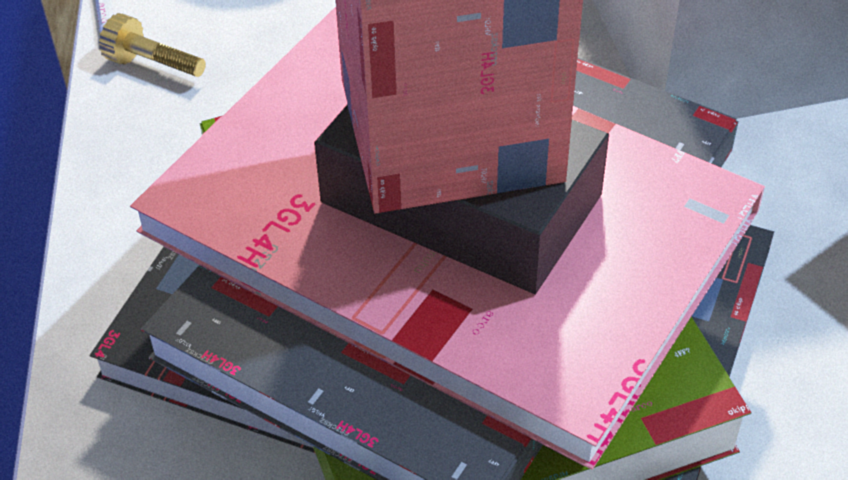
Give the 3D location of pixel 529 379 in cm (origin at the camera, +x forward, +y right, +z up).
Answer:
(46.9, 3.6, -4.7)

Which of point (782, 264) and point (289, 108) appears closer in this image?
point (289, 108)

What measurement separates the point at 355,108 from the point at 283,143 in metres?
0.074

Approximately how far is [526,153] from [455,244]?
4.9 cm

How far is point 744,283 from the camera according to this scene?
0.573 m

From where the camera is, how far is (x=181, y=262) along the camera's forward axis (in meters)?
0.585

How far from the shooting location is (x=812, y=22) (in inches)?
24.42

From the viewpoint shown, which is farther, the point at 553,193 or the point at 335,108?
the point at 335,108

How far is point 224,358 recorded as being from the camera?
496 mm

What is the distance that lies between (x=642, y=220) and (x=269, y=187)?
141 millimetres

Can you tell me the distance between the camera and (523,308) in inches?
19.25

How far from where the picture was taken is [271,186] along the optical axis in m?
0.529

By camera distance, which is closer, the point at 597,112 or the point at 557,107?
the point at 557,107

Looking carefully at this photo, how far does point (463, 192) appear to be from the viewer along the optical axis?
18.66 inches

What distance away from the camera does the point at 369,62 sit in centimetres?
42.0

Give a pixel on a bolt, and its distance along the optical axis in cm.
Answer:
(132, 43), 67.6 cm

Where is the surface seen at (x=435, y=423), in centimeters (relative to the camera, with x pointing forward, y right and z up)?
(47.7, 0.4, -6.3)

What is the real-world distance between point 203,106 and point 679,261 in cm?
26.9
